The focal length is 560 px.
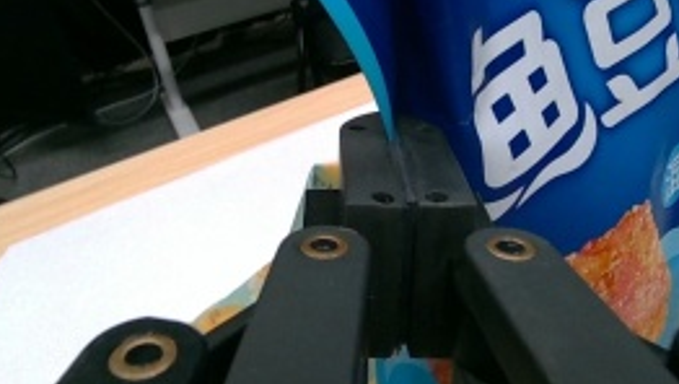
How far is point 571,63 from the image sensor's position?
11.6cm

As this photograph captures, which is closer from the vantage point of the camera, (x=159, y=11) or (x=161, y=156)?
(x=161, y=156)

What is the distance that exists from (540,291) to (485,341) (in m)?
0.011

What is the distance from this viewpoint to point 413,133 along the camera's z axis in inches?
4.11

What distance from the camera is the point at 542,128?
11.7 cm

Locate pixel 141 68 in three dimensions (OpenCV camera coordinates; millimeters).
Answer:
(-731, -456, 2065)

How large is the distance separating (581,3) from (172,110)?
1.821 meters

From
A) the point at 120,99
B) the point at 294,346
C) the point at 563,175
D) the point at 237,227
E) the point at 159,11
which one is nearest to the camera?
the point at 294,346

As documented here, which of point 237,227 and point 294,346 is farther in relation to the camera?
point 237,227

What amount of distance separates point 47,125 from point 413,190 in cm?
200.3

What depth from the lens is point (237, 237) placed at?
0.430m

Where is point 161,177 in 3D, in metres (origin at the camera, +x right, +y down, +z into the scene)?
(-0.163, -0.014, 0.522)

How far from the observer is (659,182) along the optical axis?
0.500 feet

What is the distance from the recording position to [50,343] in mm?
372

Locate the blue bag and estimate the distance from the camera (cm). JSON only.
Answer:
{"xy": [579, 16], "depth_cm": 11.6}

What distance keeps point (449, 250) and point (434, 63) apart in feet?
0.124

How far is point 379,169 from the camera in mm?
94

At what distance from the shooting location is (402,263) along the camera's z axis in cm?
8.6
